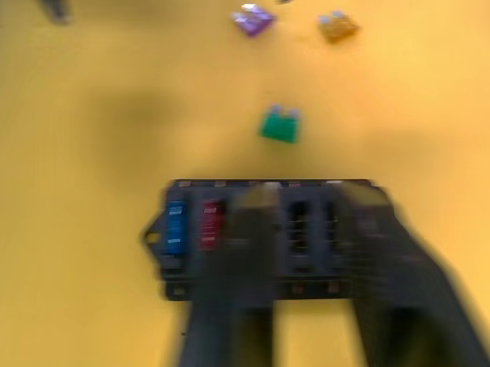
The amber fuse is how far from the camera, in centimetres? Answer in JSON.

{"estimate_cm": 20.6}

Any idea how wide the amber fuse is, in centimetres? Answer in JSON.

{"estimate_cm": 1.8}

